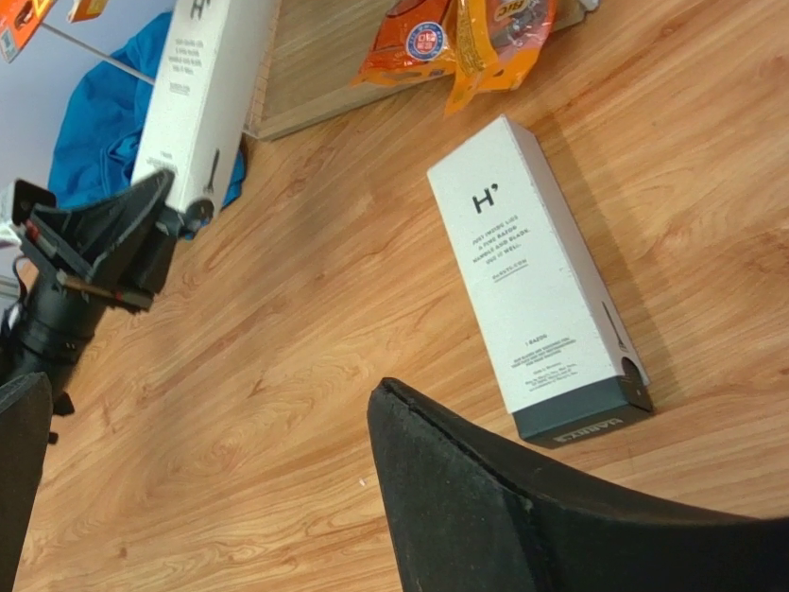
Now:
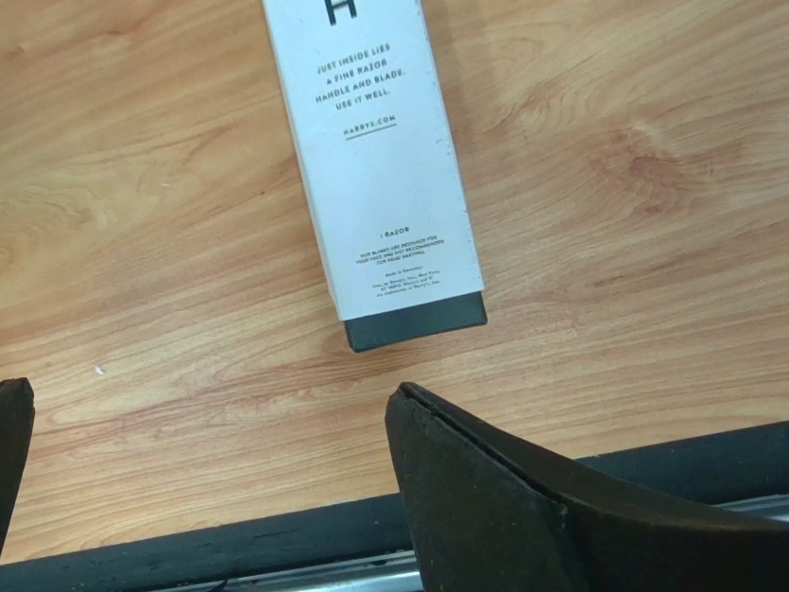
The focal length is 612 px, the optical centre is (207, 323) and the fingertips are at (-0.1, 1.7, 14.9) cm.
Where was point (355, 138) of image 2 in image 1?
[501, 280]
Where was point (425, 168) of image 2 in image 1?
[553, 290]
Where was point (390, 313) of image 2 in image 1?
[543, 403]
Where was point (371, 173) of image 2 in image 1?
[514, 300]
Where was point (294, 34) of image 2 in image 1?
[457, 224]
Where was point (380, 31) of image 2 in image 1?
[509, 209]
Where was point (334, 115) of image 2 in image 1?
[486, 268]
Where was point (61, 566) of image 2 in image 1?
out of view
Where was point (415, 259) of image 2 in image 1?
[554, 357]
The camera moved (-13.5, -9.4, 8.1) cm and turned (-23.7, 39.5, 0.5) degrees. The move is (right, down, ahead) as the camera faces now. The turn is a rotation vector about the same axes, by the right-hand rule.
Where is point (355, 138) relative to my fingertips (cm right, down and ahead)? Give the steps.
Match in image 1: (501, 280)
Lens distortion: small
Without the rotation = (501, 280) rotated by (23.7, -39.5, -0.5) degrees = (56, 5)
Parallax in x = 56 − 355 = -299 px
Pixels from centre = 56 − 207 = -151 px
Depth = (focal length × move right − pixels from centre × move ahead) / parallax = (612 × (-13.5) − (-151) × 8.1) / (-299) = (-8262 − (-1223.1)) / (-299) = -7038.9 / (-299) = 23.5 cm
Right of the camera = (x − centre x) × depth / focal length = (355 − 207) × 23.5 / 612 = 5.7 cm
Down from the camera = (y − centre y) × depth / focal length = (138 − 323) × 23.5 / 612 = -7.1 cm
From the fingertips = (right, down, depth) − fingertips = (5.7, -7.1, 23.5) − (-0.1, 1.7, 14.9) = (5.8, -8.8, 8.6) cm
Would the fingertips close on that exact spot? no
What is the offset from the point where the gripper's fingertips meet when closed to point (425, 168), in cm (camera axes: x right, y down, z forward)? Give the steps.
Match in image 1: (553, 290)
Lens distortion: small
Without the rotation = (553, 290) rotated by (23.7, -39.5, -0.5) degrees = (103, 25)
Parallax in x = 103 − 425 = -322 px
Pixels from centre = 103 − 207 = -104 px
Depth = (focal length × move right − pixels from centre × move ahead) / parallax = (612 × (-13.5) − (-104) × 8.1) / (-322) = (-8262 − (-842.4)) / (-322) = -7419.6 / (-322) = 23.0 cm
Right of the camera = (x − centre x) × depth / focal length = (425 − 207) × 23.0 / 612 = 8.2 cm
Down from the camera = (y − centre y) × depth / focal length = (168 − 323) × 23.0 / 612 = -5.8 cm
From the fingertips = (right, down, depth) − fingertips = (8.2, -5.8, 23.0) − (-0.1, 1.7, 14.9) = (8.3, -7.5, 8.1) cm
Would the fingertips close on that exact spot? no
